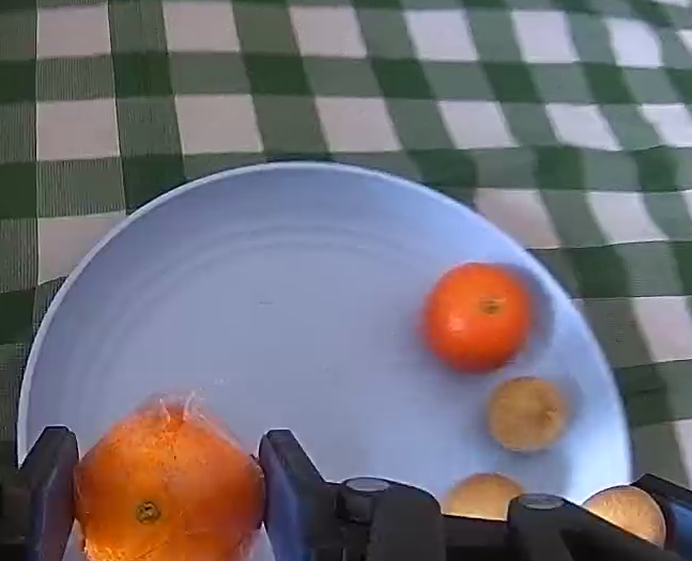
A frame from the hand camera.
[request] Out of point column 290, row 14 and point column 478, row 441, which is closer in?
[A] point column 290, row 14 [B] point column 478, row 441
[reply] [B] point column 478, row 441
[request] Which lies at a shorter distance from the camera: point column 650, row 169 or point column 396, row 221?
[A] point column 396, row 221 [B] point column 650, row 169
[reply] [A] point column 396, row 221
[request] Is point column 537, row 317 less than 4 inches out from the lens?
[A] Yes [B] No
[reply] [B] No
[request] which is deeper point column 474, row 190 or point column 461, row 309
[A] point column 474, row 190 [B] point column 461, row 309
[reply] [A] point column 474, row 190
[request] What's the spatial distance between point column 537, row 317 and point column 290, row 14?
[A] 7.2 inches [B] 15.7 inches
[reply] [A] 7.2 inches
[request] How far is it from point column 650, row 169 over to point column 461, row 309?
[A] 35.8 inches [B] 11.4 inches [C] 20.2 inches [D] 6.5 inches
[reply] [D] 6.5 inches
